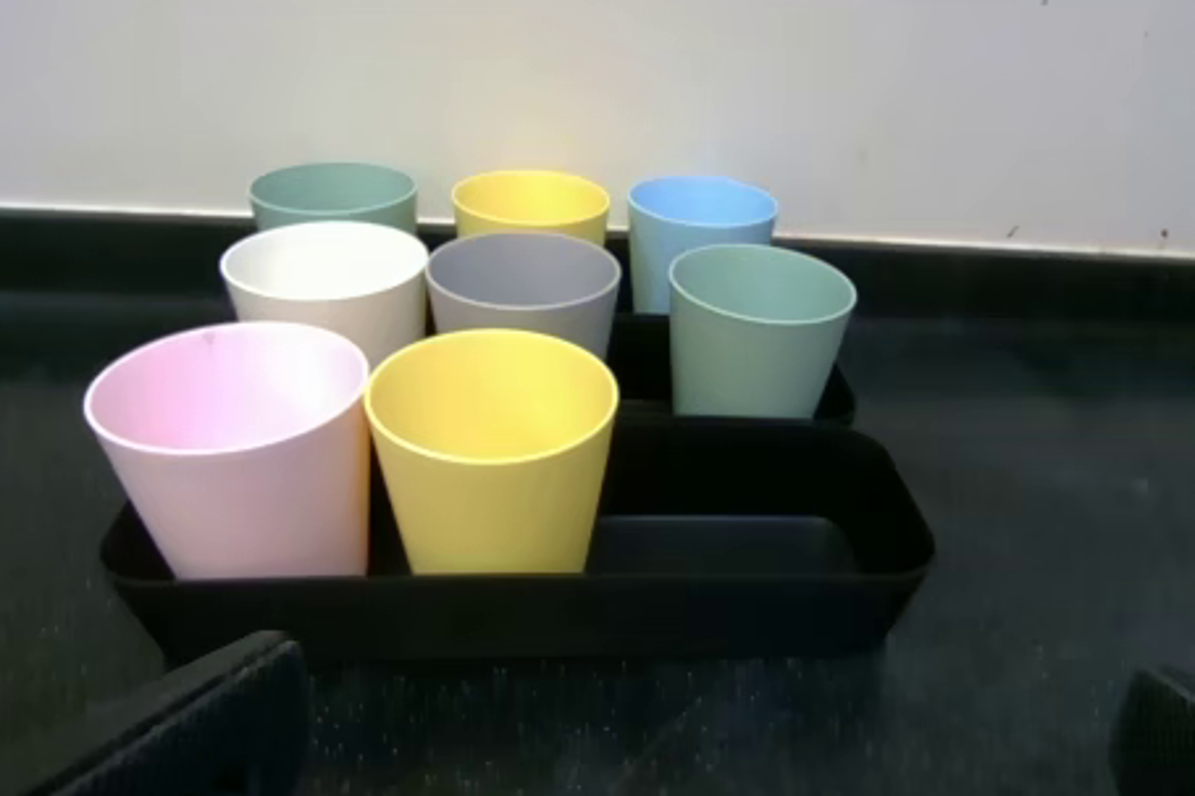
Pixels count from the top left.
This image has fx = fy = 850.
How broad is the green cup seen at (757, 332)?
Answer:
6.7 cm.
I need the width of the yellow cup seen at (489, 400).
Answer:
6.4 cm.
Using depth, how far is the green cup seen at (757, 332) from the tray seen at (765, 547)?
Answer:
8.5 cm.
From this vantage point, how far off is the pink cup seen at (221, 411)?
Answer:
26.6 cm.
